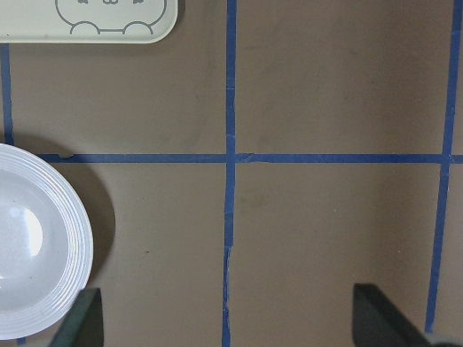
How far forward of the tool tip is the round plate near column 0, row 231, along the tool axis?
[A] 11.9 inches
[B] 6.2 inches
A
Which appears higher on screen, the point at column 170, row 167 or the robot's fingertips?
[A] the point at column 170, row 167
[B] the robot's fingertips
A
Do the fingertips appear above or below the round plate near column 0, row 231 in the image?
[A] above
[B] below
B
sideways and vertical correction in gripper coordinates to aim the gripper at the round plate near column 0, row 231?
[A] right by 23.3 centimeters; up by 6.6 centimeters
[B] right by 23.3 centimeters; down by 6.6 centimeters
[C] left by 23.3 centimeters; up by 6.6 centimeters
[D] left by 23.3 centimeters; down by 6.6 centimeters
D
